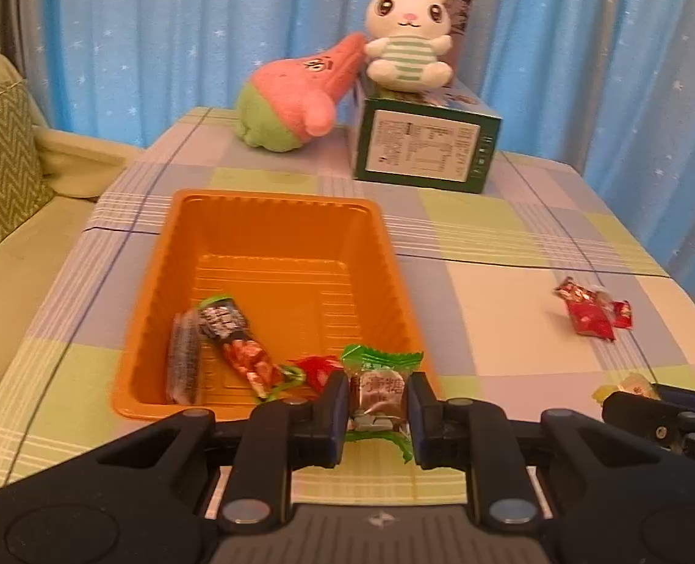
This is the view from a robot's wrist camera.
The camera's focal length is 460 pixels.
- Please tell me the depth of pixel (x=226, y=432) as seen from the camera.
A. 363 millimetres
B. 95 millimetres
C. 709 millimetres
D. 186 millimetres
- B
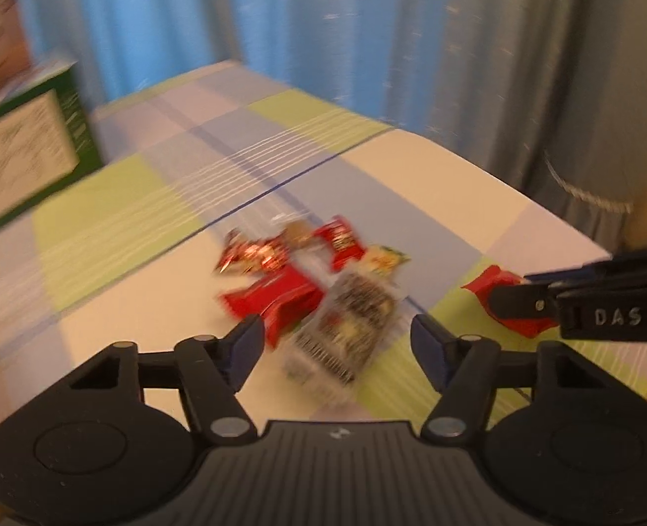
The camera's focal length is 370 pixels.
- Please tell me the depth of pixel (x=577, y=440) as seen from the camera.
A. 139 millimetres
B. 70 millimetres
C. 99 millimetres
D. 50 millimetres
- D
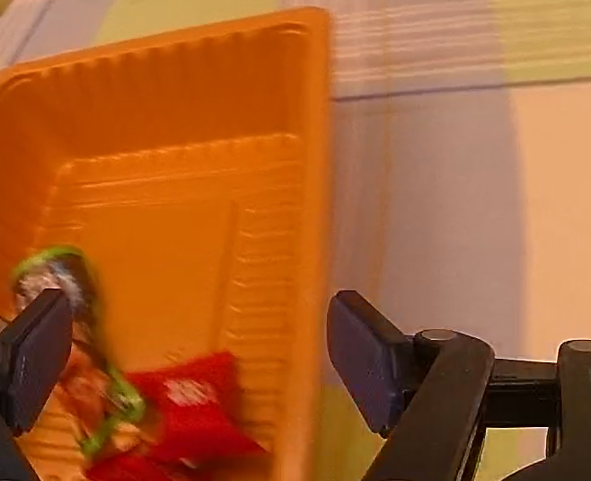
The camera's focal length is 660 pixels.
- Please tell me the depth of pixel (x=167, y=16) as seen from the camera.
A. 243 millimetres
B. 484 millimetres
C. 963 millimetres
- B
